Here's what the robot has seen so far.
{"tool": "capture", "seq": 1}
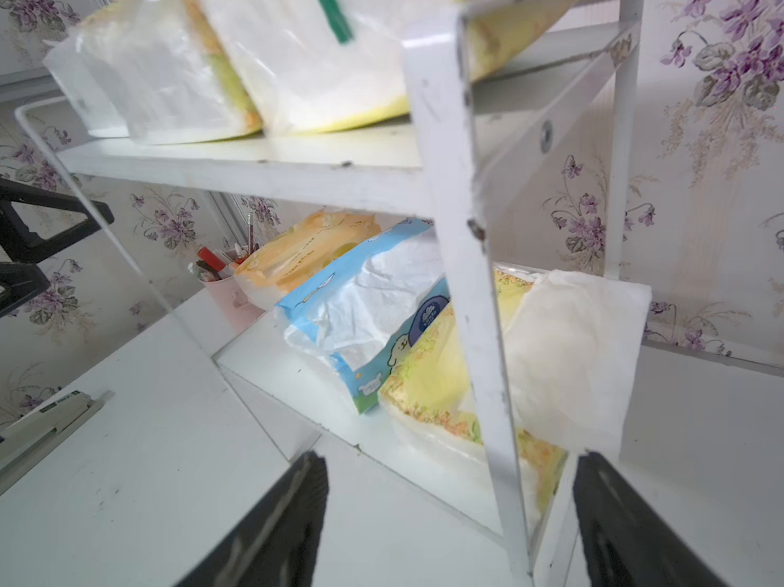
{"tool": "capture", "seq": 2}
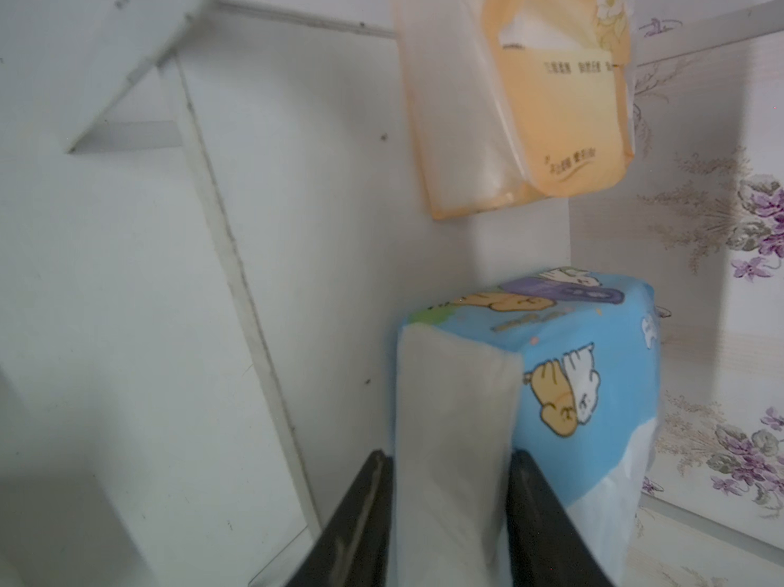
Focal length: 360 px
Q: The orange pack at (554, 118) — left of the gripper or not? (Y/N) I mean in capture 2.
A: N
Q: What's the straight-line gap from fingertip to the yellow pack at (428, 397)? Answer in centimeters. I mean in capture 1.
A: 10.2 centimetres
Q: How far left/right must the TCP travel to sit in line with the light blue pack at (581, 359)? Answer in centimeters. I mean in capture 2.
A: 4.0 centimetres right
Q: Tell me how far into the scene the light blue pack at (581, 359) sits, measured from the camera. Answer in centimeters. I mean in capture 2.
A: 10.7 centimetres
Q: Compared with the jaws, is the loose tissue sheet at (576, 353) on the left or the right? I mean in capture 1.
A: right
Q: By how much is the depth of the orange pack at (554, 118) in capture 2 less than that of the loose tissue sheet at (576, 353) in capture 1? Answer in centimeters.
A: 8.4 centimetres
